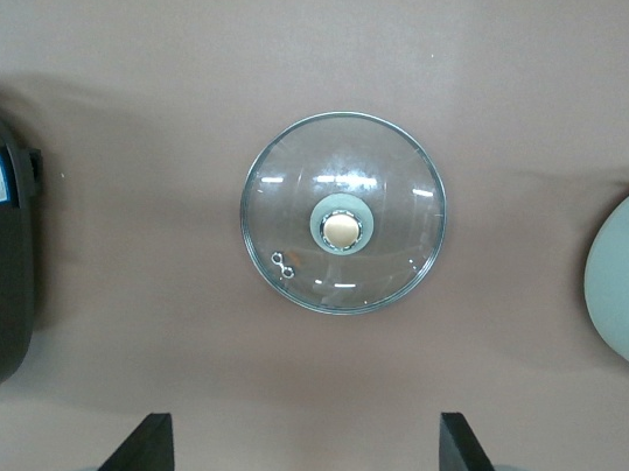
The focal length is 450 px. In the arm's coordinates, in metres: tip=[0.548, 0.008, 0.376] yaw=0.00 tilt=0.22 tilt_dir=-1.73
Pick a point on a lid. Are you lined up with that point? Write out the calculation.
Lid: at (344, 205)
Spot straight below the gripper: (336, 219)
Gap right in the picture ≈ 0.009 m
Gap up in the picture ≈ 0.009 m
Picture right, in the arm's axes = (cos(yaw), sin(yaw)) = (cos(0.00), sin(0.00)) = (1.000, 0.000)
Picture up, in the arm's axes = (-sin(yaw), cos(yaw)) = (0.000, 1.000)
Move = gap right × picture right + gap up × picture up = 0.009 × (1.000, 0.000) + 0.009 × (0.000, 1.000) = (0.009, 0.009) m
Goal = tip + move = (0.548, 0.008) + (0.009, 0.009) = (0.557, 0.017) m
Length of the move = √(0.009² + 0.009²) = 0.013 m
Lined up (within 0.02 m)? 0.013 < 0.02, so yes
